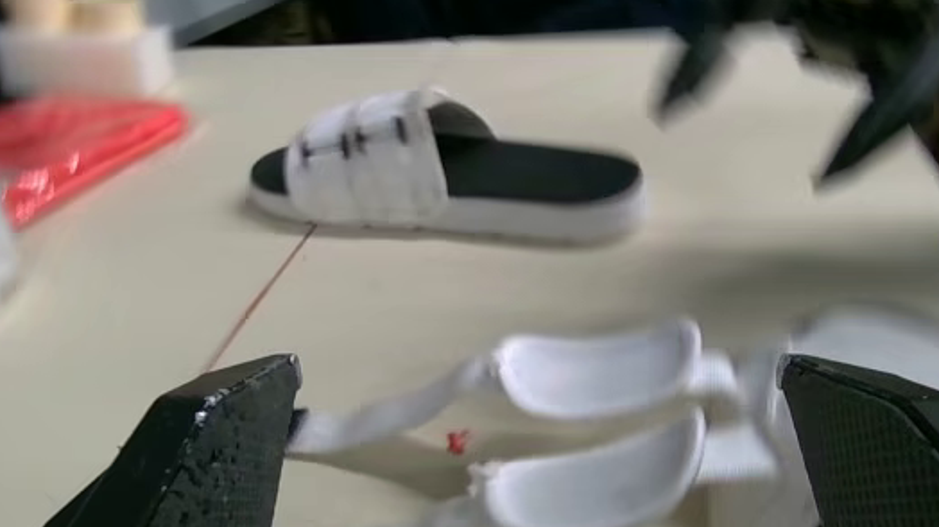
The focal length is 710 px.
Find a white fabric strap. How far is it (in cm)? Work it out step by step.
Position in the image: (364, 165)
Edges: (387, 94), (387, 223)
Apparent span = 223 - 94 = 129 px
Actual span ≈ 7.3 cm
Depth = focal length · actual span / apparent span = 710 · 7.3 / 129 = 40.2 cm
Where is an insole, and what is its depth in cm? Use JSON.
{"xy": [468, 167], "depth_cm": 42.0}
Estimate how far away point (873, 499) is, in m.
0.078
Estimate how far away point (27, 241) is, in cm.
44.3
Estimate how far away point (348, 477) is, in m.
0.267
